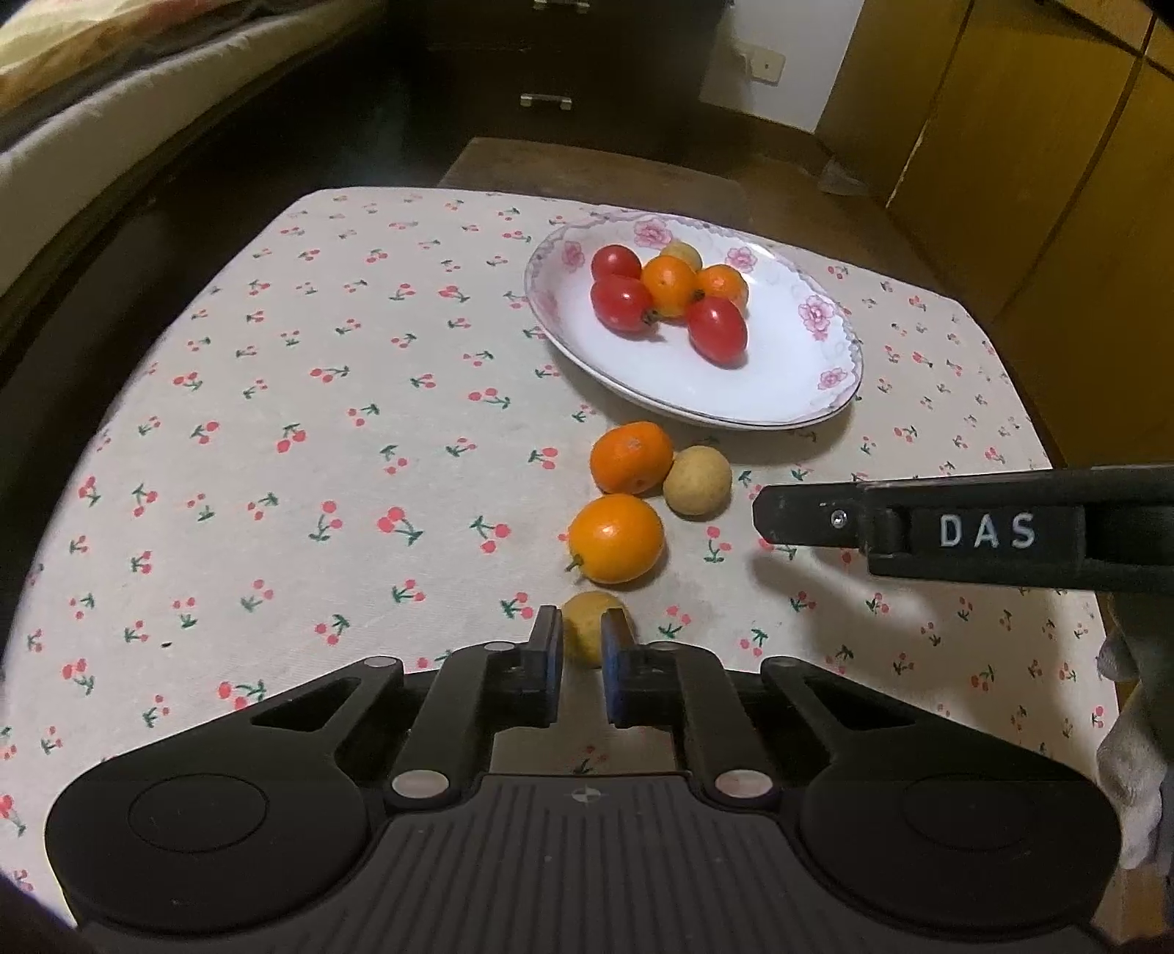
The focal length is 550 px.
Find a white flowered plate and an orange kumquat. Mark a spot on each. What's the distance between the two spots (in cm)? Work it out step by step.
White flowered plate: at (830, 382), depth: about 26.9 cm
Orange kumquat: at (617, 538), depth: about 19.4 cm
Gap across the image: about 14.1 cm
Depth gap = 26.9 - 19.4 = 7.5 cm
Total distance = sqrt(gap across the image^2 + depth gap^2) = sqrt(14.1^2 + 7.5^2) = 16.0 cm
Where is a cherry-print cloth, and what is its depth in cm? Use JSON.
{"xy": [294, 441], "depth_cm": 22.1}
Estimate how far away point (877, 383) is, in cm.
31.5
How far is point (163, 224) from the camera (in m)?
0.26
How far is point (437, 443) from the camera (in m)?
0.23
